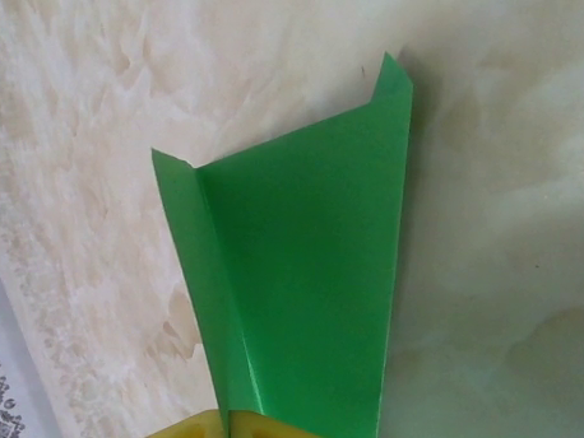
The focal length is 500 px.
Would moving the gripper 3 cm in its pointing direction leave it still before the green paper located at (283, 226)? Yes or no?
Yes
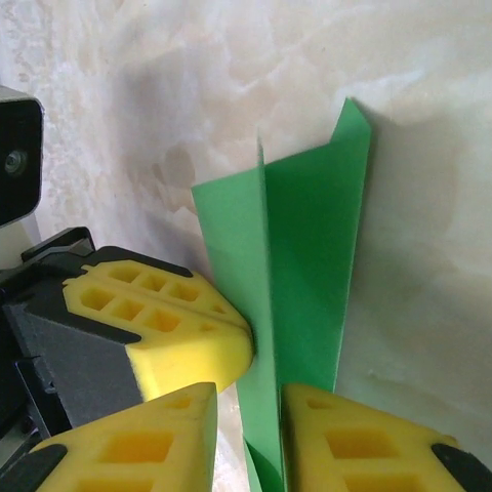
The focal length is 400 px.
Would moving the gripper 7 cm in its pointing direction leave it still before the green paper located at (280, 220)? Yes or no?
No
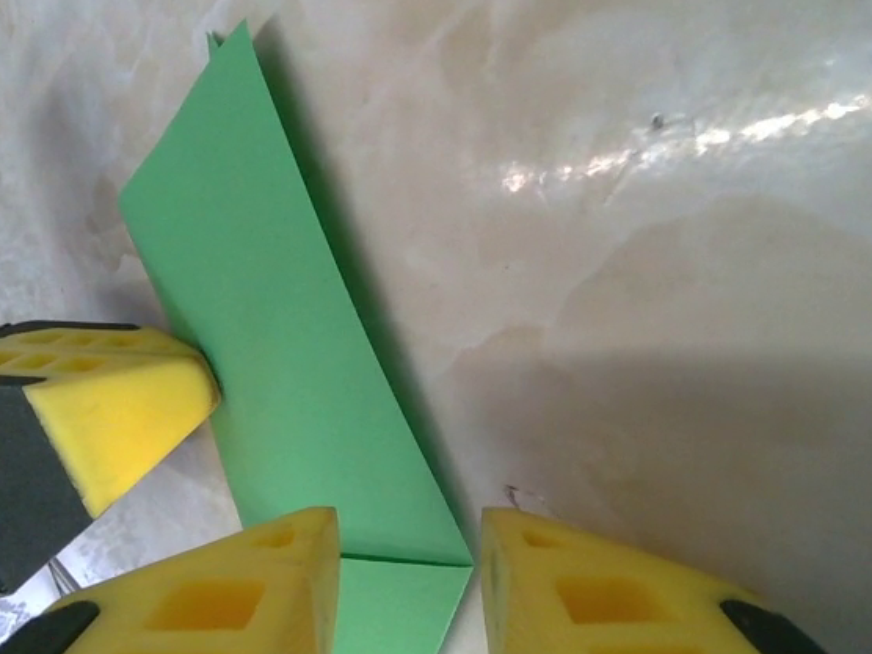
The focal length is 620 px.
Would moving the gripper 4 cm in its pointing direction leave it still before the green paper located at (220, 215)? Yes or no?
Yes
